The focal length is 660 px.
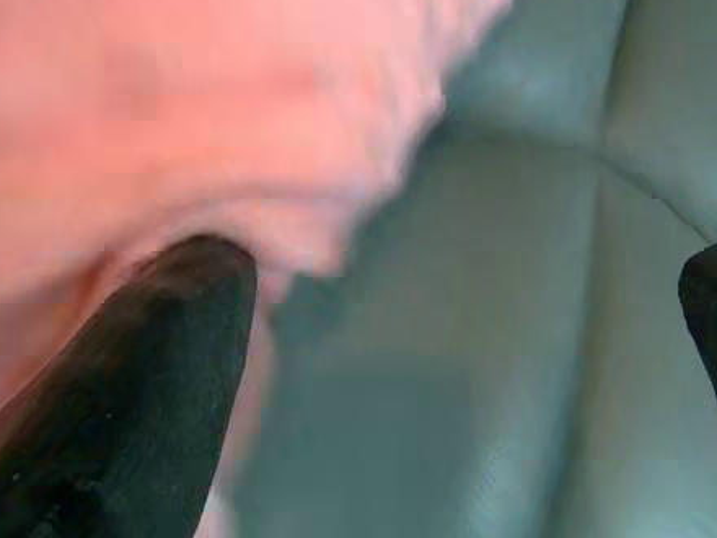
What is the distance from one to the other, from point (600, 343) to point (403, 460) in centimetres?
7.9

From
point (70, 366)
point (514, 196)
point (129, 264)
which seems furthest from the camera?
point (514, 196)

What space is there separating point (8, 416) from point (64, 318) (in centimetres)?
2.9

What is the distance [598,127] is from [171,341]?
8.33 inches

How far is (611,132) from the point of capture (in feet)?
0.802

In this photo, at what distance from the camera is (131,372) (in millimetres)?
70

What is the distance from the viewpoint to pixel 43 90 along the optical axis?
0.316ft

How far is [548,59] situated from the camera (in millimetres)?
235

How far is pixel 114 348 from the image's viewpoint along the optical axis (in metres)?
0.072

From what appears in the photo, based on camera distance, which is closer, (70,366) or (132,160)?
(70,366)

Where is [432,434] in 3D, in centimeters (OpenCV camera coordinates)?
(2.1, 4.7, 18.9)

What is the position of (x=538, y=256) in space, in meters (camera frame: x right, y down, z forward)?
(0.060, -0.004, 0.214)

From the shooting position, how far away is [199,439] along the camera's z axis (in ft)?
0.269

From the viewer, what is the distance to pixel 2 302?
9.2cm

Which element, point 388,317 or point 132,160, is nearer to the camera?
point 132,160

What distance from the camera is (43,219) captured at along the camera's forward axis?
0.306ft

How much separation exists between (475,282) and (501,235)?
0.020 m

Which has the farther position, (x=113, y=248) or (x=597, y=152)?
(x=597, y=152)

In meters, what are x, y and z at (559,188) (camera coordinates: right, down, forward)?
(0.072, -0.029, 0.227)

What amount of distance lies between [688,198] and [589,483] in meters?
0.120

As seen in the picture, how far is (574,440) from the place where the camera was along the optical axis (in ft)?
0.670

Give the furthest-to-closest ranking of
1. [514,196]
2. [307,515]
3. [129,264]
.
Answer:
[514,196] → [307,515] → [129,264]
